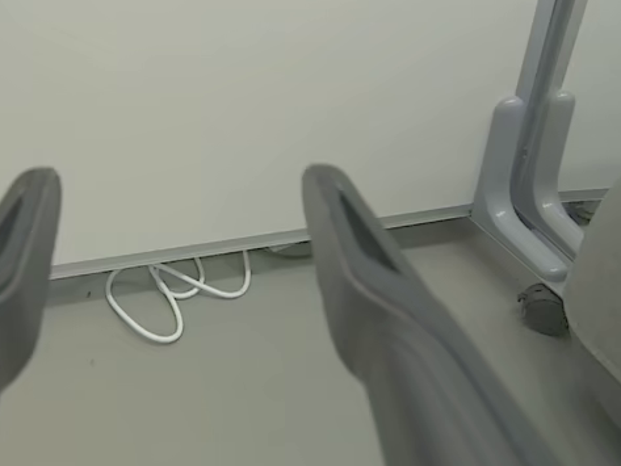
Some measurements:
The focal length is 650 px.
camera depth of point (63,437): 0.668 m
point (24,156) distance from viewpoint: 0.662 m
point (261,366) depth (from camera): 0.780 m
